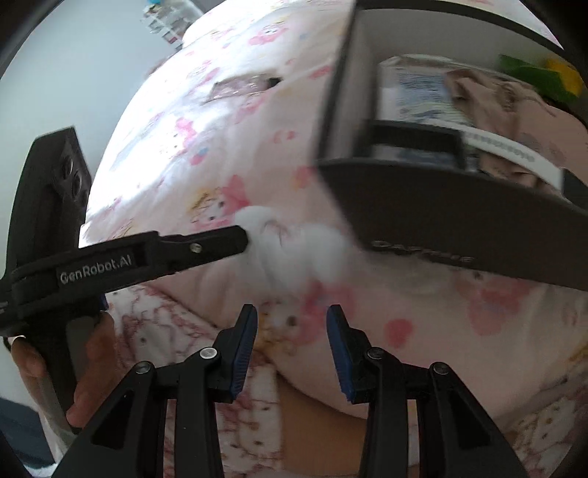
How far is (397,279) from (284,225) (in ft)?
0.327

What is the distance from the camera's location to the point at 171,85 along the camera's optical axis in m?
0.427

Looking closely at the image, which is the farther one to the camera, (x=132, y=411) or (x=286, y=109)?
(x=286, y=109)

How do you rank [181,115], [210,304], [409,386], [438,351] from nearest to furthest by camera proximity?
[409,386] < [438,351] < [210,304] < [181,115]

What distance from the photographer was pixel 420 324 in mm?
122

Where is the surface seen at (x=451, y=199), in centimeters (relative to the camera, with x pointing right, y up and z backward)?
(5.9, 1.9, -6.7)

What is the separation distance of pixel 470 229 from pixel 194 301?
229mm

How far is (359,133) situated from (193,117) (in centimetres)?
32.9

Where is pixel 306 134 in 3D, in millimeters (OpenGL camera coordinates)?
(15, 115, -202)

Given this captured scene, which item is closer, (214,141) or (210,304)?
(210,304)

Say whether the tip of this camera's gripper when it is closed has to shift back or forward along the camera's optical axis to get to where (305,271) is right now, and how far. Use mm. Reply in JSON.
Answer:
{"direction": "forward", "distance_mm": 39}

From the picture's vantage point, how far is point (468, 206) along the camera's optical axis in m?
0.065

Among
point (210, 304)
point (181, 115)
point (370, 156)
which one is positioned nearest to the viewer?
point (370, 156)

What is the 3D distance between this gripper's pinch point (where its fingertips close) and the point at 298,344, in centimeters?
4.2

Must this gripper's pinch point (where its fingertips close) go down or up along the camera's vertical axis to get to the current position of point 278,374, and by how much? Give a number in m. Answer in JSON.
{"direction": "down", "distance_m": 0.063}

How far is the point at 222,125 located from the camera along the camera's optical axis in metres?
0.286

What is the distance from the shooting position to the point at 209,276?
20.8 cm

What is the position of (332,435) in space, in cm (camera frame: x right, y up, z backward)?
(3.2, -14.5, -13.3)

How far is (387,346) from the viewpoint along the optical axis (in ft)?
0.415

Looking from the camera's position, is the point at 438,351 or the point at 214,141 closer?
the point at 438,351

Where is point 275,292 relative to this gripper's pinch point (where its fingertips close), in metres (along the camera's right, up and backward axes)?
(-0.013, 0.004, -0.050)

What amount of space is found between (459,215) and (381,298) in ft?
0.258

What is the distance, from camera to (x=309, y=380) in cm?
15.0

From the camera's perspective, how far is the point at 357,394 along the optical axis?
6.3 cm

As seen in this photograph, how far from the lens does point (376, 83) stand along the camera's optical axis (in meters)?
0.153

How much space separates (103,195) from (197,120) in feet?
1.132

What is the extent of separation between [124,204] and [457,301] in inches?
20.28
